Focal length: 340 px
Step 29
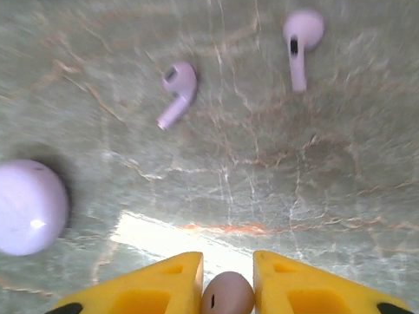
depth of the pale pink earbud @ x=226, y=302 8.6 cm
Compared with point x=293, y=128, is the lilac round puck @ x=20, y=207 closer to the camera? No
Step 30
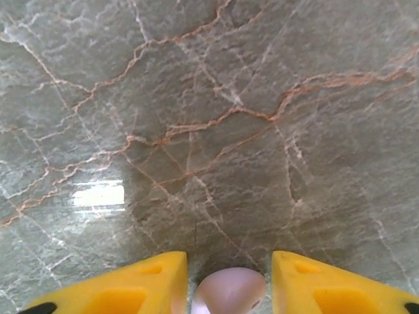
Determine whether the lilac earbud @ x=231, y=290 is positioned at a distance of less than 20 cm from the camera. Yes
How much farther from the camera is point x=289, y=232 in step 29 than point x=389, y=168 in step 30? 7.9 cm
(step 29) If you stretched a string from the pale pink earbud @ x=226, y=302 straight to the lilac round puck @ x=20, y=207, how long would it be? 13.1 cm
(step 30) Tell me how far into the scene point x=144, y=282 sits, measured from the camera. 7.4 cm
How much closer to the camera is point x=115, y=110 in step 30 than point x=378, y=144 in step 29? 6.4 cm
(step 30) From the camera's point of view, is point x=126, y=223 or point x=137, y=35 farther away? Point x=126, y=223
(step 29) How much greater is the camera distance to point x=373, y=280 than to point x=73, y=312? 8.4 cm
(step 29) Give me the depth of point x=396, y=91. 13.6 cm
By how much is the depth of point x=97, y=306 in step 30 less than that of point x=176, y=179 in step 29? 9.7 cm
